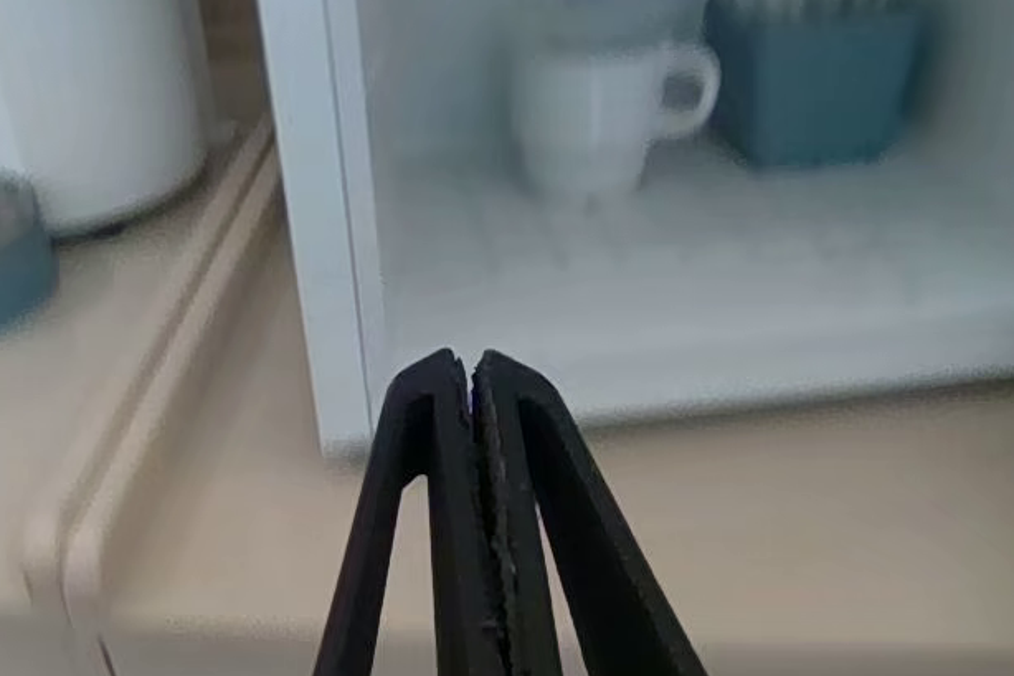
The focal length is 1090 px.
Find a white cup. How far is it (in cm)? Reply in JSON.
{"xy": [600, 114], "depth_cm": 50.7}
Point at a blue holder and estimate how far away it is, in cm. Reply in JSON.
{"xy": [814, 81], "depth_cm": 52.0}
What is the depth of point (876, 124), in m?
0.537
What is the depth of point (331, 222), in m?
0.394
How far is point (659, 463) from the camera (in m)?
0.457
